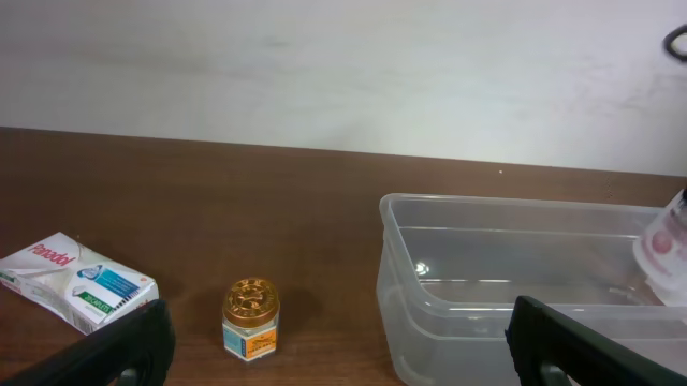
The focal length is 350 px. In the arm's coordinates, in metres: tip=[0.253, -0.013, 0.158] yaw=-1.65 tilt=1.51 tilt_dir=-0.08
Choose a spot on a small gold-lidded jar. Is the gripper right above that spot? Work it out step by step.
Small gold-lidded jar: pixel (250, 317)
Where the gripper would land: below the image
Offset right in the image ≈ -0.050 m
Offset up in the image ≈ 0.098 m
Image right, in the arm's axes = (cos(yaw), sin(yaw)) = (cos(-1.65), sin(-1.65)) = (-0.079, -0.997)
Image up, in the arm's axes = (-sin(yaw), cos(yaw)) = (0.997, -0.079)
Move = offset right × image right + offset up × image up = -0.050 × (-0.079, -0.997) + 0.098 × (0.997, -0.079) = (0.102, 0.042) m
Target = tip + move = (0.253, -0.013) + (0.102, 0.042) = (0.355, 0.029) m
Length of the move = √(0.102² + 0.042²) = 0.110 m
Lined up (within 0.02 m)? 0.110 ≥ 0.02, so no
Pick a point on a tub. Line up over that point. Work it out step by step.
Tub: pixel (451, 343)
Where the gripper would land: below the image
Offset right in the image ≈ 0.085 m
Offset up in the image ≈ 0.084 m
Image right, in the arm's axes = (cos(yaw), sin(yaw)) = (cos(-1.65), sin(-1.65)) = (-0.079, -0.997)
Image up, in the arm's axes = (-sin(yaw), cos(yaw)) = (0.997, -0.079)
Move = offset right × image right + offset up × image up = 0.085 × (-0.079, -0.997) + 0.084 × (0.997, -0.079) = (0.077, -0.091) m
Target = tip + move = (0.253, -0.013) + (0.077, -0.091) = (0.330, -0.104) m
Length of the move = √(0.077² + (-0.091)²) = 0.119 m
Lined up before the move (within 0.02 m)? 0.119 ≥ 0.02, so no
